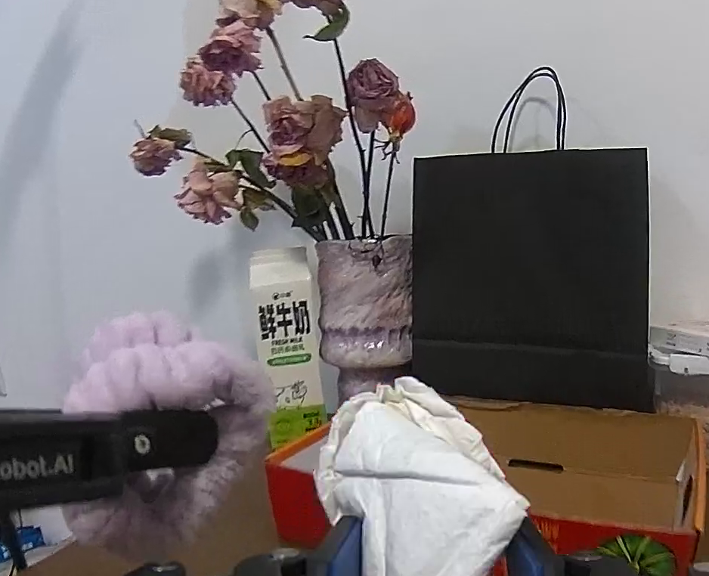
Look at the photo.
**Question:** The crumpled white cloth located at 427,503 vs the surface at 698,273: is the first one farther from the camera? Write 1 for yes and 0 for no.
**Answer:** 0

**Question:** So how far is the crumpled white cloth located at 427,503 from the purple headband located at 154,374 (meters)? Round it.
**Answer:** 0.09 m

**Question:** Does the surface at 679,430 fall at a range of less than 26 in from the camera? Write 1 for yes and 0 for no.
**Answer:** 1

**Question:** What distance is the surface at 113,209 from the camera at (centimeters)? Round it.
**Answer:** 103 cm

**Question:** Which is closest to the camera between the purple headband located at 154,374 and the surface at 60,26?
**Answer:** The purple headband located at 154,374

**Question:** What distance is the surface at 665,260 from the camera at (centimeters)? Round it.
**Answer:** 57 cm

